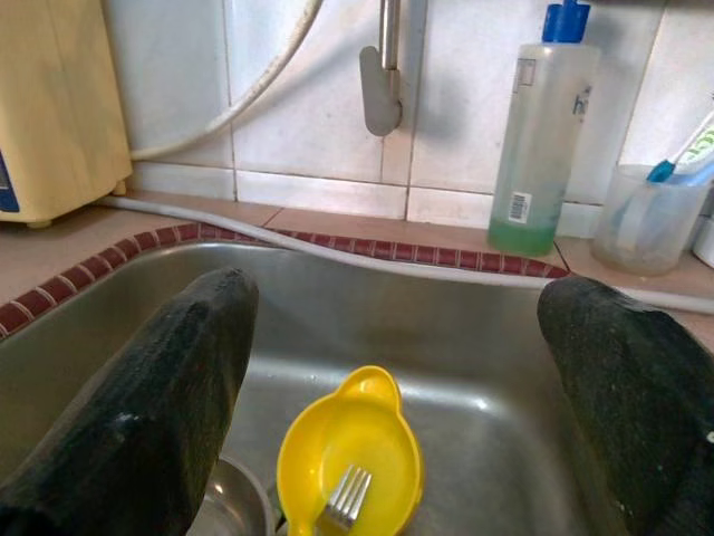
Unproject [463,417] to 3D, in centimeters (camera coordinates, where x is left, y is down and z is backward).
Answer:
(-10.3, 14.5, -41.9)

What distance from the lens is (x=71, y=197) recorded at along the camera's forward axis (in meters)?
0.395

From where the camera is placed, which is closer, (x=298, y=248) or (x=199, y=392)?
(x=199, y=392)

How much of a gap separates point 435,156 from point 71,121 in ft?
1.094

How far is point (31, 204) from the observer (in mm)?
365

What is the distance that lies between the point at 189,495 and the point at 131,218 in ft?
1.436

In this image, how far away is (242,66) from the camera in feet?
1.471

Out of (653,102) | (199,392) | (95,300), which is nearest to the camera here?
(199,392)

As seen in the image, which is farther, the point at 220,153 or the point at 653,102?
the point at 220,153

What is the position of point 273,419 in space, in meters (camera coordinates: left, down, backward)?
(0.075, 0.147, -0.420)

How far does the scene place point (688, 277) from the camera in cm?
38.7

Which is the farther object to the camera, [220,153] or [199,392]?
[220,153]

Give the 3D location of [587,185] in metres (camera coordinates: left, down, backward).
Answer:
(-0.231, -0.076, -0.438)

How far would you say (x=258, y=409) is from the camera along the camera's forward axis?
43.0 centimetres

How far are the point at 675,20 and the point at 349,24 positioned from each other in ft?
0.914

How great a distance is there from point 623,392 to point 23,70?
430 millimetres

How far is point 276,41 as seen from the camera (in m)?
0.434

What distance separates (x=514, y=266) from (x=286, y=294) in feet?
0.700

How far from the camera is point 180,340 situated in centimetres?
6.8

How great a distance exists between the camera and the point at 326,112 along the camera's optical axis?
1.486ft

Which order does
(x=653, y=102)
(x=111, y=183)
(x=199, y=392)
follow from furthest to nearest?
1. (x=111, y=183)
2. (x=653, y=102)
3. (x=199, y=392)

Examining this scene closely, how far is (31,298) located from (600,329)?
351 mm

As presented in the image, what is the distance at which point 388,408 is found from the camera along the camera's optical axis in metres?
0.335
